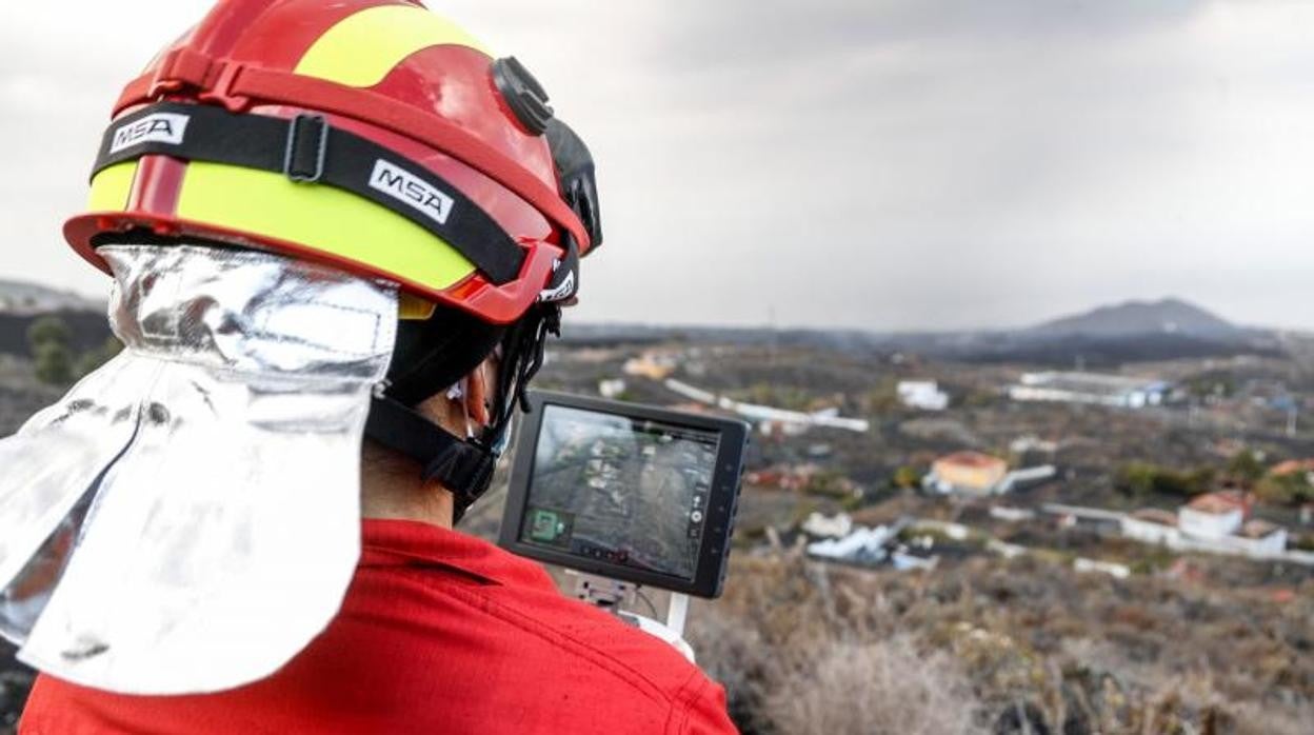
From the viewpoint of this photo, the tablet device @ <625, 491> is 137.6 centimetres away.
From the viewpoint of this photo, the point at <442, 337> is 88.9 centimetres away.
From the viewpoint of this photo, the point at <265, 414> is 74.4 centimetres away.
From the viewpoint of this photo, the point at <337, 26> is 89.6 centimetres away.
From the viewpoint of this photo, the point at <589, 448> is 141.0 centimetres away.
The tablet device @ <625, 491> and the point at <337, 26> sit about 59.3 centimetres from each other.
